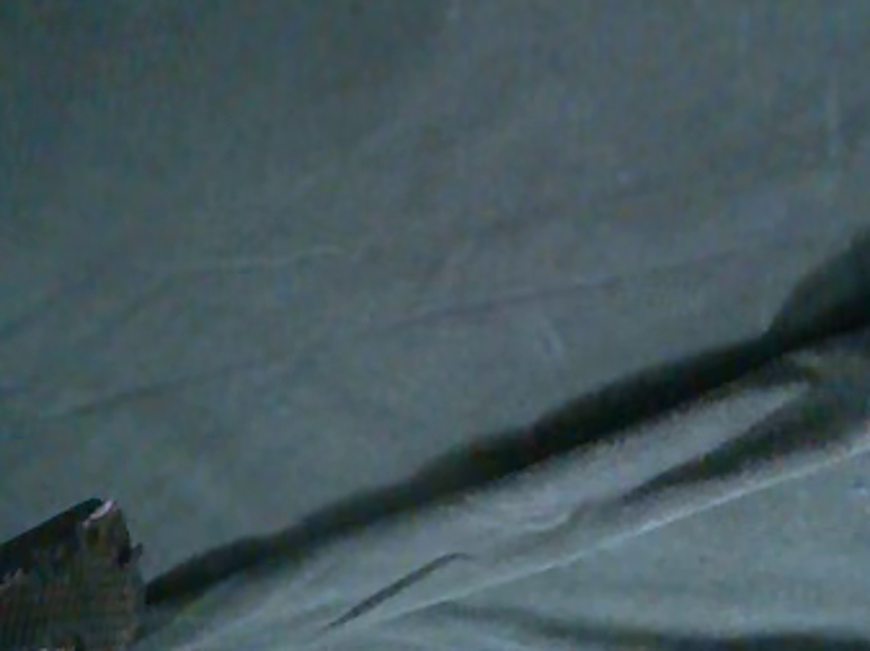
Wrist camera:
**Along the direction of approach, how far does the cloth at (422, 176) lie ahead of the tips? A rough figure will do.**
7 inches

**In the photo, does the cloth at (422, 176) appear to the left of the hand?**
yes

